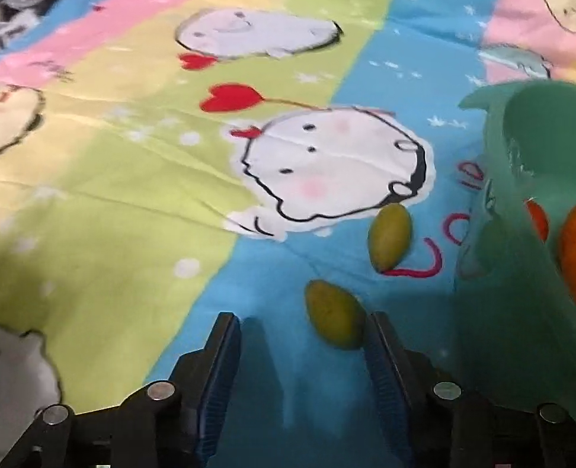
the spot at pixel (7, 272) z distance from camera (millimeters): 143
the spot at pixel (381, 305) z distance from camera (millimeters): 141
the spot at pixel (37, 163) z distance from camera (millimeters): 193
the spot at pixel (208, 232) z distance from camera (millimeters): 163
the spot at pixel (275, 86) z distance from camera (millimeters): 248
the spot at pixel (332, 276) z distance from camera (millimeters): 149
